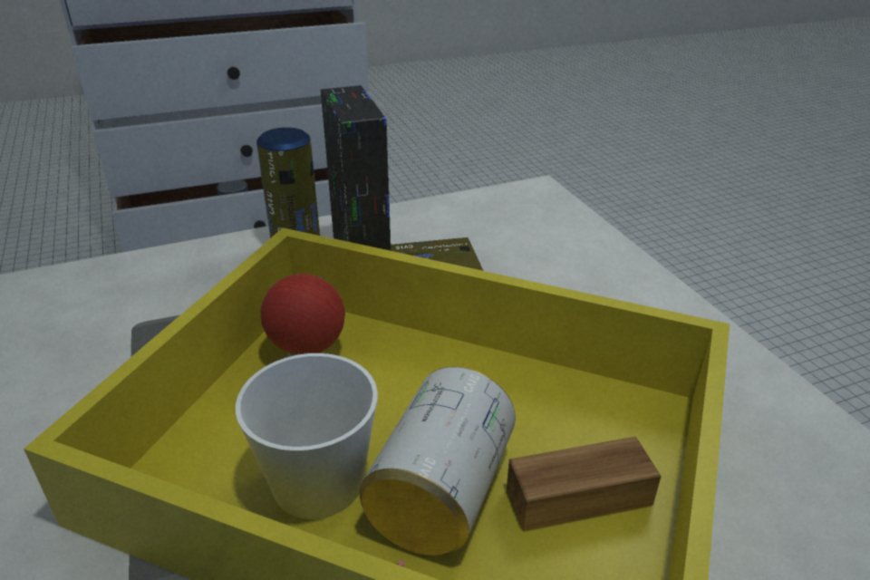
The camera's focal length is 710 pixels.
Could you estimate how far the cup at (305, 418) is from the camera?
Answer: The cup at (305, 418) sits 0.516 metres from the camera.
distance camera the block at (581, 482)
Answer: Seen from the camera, the block at (581, 482) lies at a depth of 0.467 metres.
Distance from camera to the can at (288, 180) minus distance to point (592, 399): what is it?
Answer: How much farther the can at (288, 180) is than point (592, 399) from the camera: 0.120 metres.
If you stretched a string from the box at (357, 167) straight to the can at (288, 180), how long would it be?
Answer: A straight line from the box at (357, 167) to the can at (288, 180) would be 0.117 metres long.
Please tell me the depth of the box at (357, 167) as seen from the camera.
Answer: The depth of the box at (357, 167) is 0.612 metres.
How far is point (289, 193) from me, looking through this camera?
Answer: From where the picture was taken, point (289, 193) is about 0.707 metres away.
